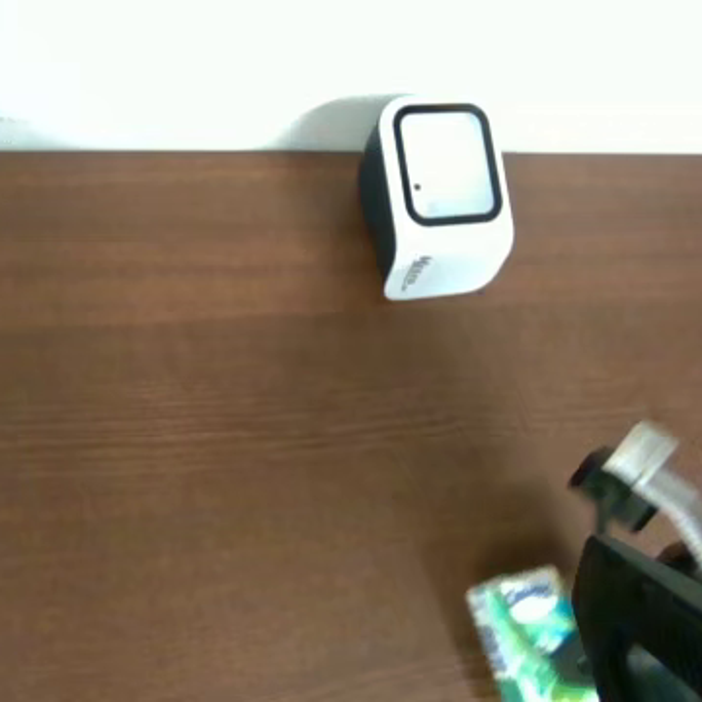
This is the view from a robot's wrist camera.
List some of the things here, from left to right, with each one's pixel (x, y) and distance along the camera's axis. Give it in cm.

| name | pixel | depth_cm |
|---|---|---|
| white cube projector | [435, 201] | 44.0 |
| green white packet | [521, 619] | 36.9 |

